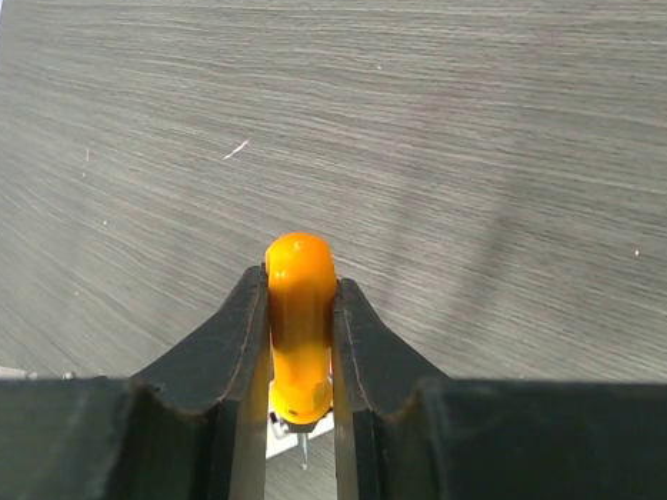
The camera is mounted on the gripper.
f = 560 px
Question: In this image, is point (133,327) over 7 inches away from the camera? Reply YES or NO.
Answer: YES

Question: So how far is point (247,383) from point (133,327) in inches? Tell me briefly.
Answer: ~14.6 inches

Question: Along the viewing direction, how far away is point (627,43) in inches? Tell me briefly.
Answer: Looks like 8.7 inches.

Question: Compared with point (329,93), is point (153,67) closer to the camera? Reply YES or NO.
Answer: NO

